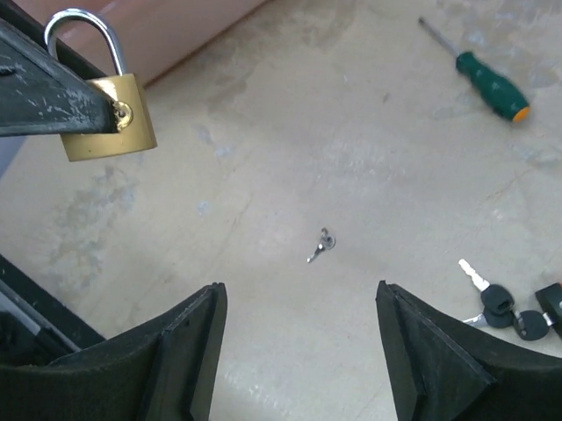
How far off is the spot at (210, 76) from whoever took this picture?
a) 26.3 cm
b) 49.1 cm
b
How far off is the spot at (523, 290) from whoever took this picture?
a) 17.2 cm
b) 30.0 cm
b
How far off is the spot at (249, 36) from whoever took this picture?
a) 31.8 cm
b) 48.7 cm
b
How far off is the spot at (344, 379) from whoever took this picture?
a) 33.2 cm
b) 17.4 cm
a
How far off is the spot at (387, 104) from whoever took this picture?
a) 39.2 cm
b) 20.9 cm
a
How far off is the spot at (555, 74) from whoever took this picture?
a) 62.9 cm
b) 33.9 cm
b
